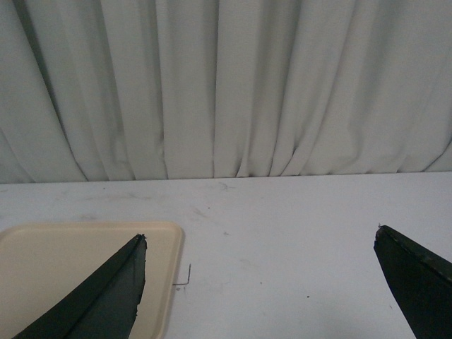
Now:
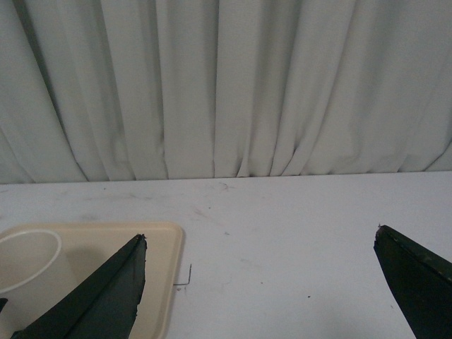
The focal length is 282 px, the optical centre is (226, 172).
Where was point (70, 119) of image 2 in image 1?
[70, 119]
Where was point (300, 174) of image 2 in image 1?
[299, 174]
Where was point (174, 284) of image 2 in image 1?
[174, 284]
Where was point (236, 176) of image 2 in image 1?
[235, 176]
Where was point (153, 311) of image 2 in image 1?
[152, 310]
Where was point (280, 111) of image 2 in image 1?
[279, 112]
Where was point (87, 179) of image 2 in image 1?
[87, 179]
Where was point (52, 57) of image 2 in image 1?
[52, 57]
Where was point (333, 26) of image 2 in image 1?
[333, 27]
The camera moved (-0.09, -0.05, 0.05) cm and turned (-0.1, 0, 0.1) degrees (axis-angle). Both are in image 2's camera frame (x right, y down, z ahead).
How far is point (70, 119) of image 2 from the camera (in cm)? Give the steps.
In image 1: (70, 119)
Lens distortion: small
Without the rotation = (70, 119) rotated by (0.1, 0, -0.1) degrees = (70, 119)
Disparity in x = 70 − 70 = 0 px, too small to triangulate
Depth ≈ 52.1 cm
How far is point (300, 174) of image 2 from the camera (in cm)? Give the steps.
In image 1: (299, 174)
Lens distortion: small
Without the rotation = (299, 174) rotated by (0.1, 0, -0.1) degrees = (299, 173)
Disparity in x = 299 − 300 = -1 px, too small to triangulate
Depth ≈ 63.6 cm
